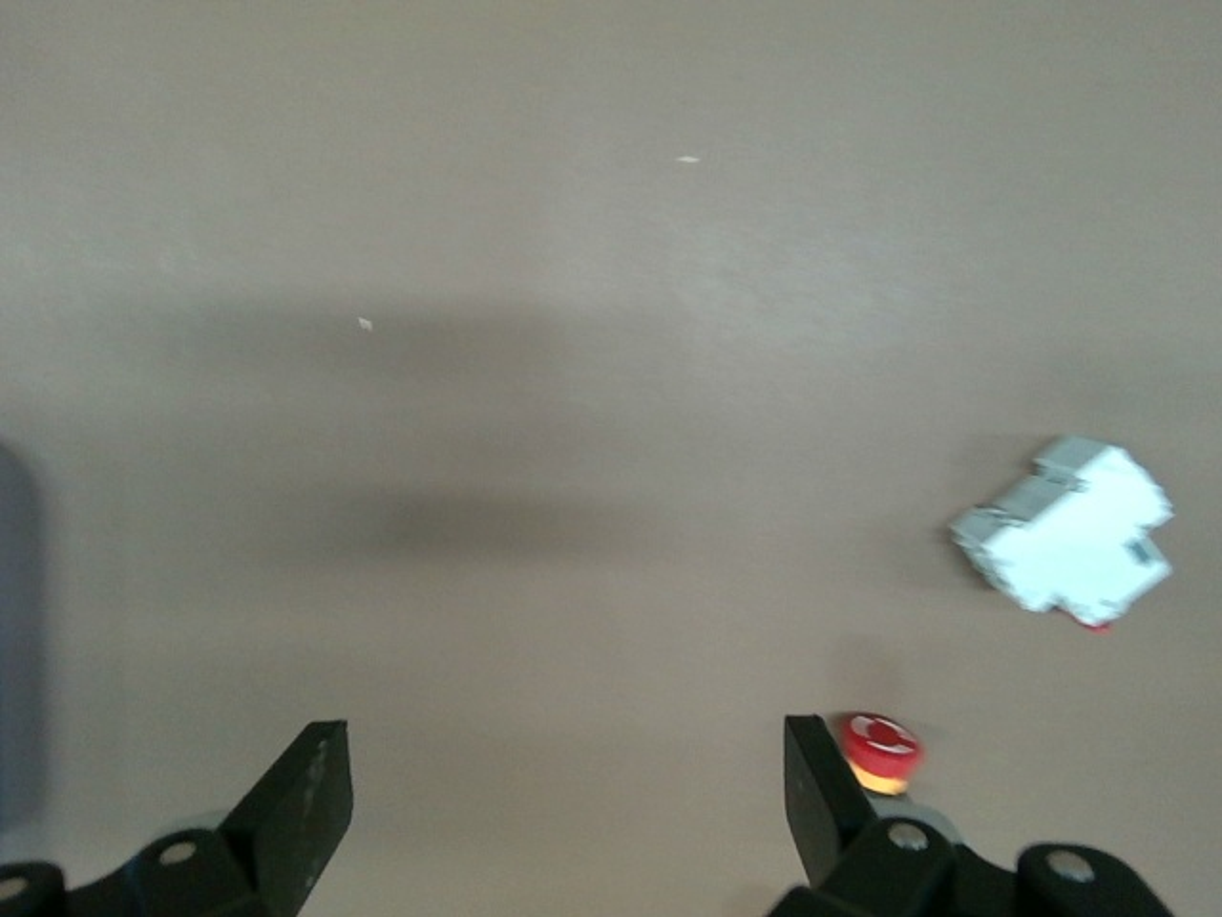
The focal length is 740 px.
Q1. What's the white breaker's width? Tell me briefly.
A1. Somewhere near 0.081 metres.

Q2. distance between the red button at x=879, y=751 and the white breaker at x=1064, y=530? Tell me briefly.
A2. That's roughly 0.136 metres.

